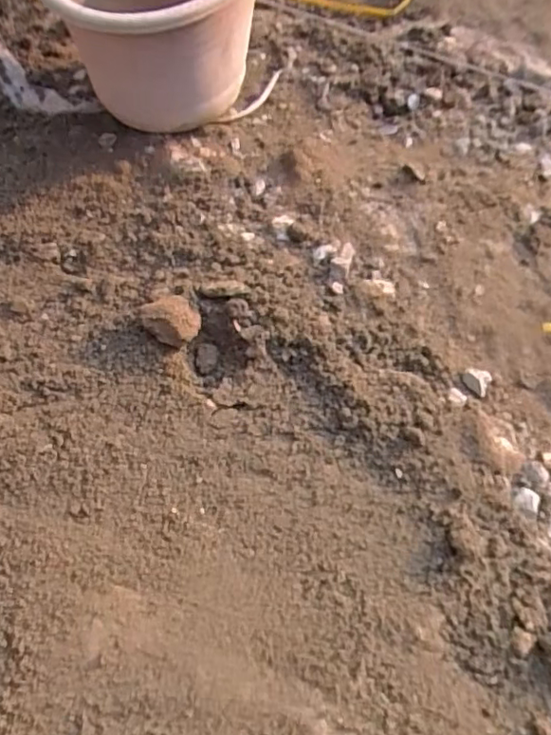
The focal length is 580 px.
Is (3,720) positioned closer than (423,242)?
Yes

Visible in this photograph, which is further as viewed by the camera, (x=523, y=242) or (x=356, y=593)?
(x=523, y=242)

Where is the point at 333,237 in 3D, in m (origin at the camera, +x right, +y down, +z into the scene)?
(0.068, -0.158, 0.684)

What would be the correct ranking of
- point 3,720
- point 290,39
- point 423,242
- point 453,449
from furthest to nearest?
point 290,39
point 423,242
point 453,449
point 3,720

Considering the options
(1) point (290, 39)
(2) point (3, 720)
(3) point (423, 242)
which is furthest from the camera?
(1) point (290, 39)

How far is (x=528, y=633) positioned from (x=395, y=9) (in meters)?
0.835

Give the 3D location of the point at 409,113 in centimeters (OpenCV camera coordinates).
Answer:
(17.9, -34.3, 75.5)

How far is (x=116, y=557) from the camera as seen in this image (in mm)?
521

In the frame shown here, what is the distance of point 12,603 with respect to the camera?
0.498m

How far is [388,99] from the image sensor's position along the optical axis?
0.765m

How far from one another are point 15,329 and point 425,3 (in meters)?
0.772

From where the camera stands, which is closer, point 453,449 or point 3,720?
point 3,720

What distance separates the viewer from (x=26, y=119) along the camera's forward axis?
0.692 meters

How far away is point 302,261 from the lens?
661mm

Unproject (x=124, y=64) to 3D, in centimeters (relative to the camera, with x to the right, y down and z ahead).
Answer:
(-16.1, -32.5, 57.1)

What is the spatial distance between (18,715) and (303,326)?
41.2cm

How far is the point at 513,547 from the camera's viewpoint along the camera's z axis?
22.15 inches

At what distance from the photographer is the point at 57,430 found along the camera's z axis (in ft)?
1.815

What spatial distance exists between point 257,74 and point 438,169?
283 mm

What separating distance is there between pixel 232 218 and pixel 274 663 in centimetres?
45.0

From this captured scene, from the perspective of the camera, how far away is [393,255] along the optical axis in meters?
0.673

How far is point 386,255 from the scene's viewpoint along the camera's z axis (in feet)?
2.208

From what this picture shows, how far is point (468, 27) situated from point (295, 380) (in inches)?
24.96
